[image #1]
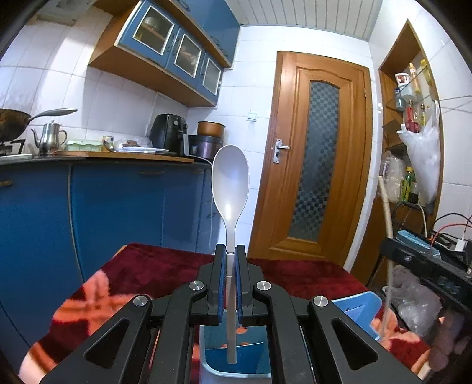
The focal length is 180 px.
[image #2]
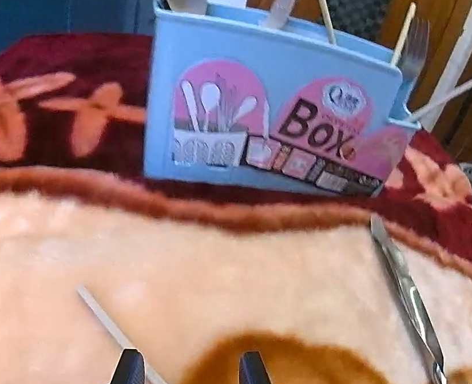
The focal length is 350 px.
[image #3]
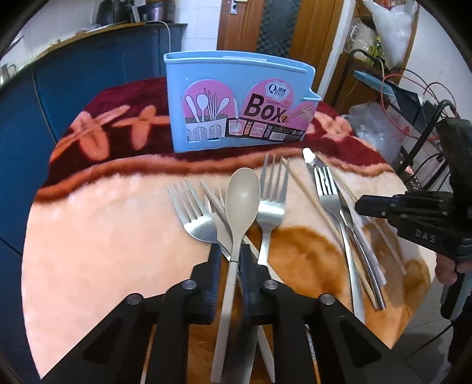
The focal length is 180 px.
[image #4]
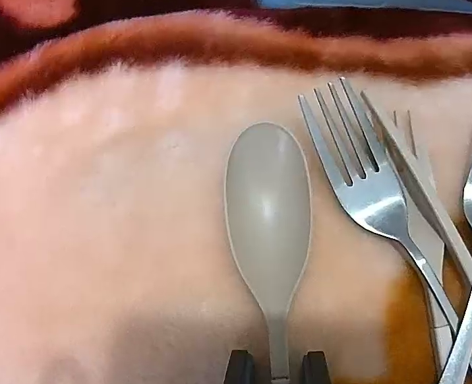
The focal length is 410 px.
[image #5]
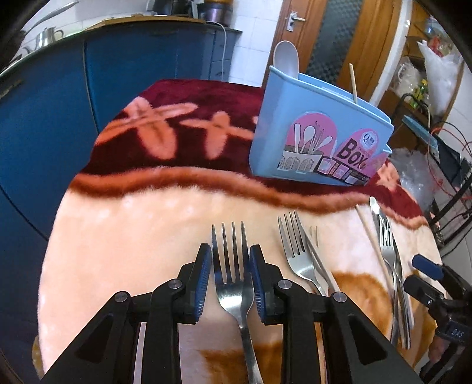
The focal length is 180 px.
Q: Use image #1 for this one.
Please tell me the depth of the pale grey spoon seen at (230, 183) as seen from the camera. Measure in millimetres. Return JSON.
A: {"answer_mm": 136}
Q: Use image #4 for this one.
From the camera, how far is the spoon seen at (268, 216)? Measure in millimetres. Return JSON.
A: {"answer_mm": 124}
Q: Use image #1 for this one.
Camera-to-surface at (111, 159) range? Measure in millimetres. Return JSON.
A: {"answer_mm": 502}
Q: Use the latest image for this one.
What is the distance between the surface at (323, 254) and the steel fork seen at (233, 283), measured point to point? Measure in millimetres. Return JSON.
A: {"answer_mm": 83}
